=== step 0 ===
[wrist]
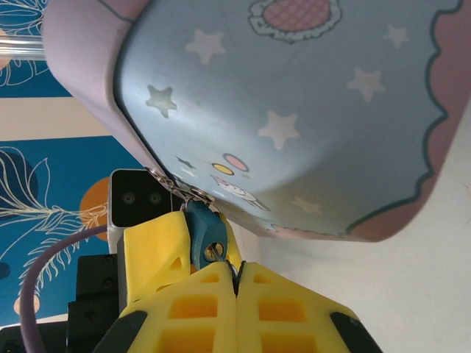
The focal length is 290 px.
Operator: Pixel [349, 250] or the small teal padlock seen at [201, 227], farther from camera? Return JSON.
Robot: {"answer": "pixel [349, 250]"}
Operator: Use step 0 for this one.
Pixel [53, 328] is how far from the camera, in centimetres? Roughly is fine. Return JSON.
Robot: {"answer_cm": 20}
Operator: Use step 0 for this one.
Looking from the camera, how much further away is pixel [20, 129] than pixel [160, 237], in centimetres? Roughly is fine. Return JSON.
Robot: {"answer_cm": 57}
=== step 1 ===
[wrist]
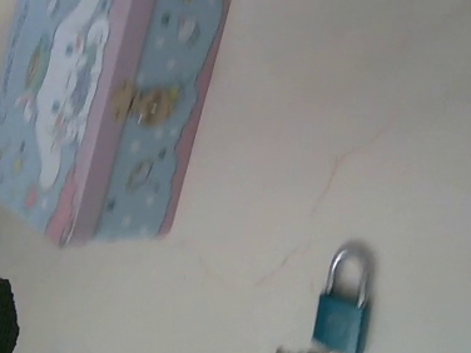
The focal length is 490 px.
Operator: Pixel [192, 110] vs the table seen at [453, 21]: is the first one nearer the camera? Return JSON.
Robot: {"answer": false}
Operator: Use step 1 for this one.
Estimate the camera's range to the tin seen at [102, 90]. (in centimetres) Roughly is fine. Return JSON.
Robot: {"answer_cm": 26}
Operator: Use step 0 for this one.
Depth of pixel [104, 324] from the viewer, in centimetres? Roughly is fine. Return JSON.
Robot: {"answer_cm": 15}
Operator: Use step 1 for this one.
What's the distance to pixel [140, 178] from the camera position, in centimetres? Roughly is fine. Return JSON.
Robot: {"answer_cm": 29}
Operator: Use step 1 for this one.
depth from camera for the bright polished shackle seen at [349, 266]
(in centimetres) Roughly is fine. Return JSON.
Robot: {"answer_cm": 24}
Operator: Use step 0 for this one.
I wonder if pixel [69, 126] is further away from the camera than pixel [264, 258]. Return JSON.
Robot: {"answer": true}
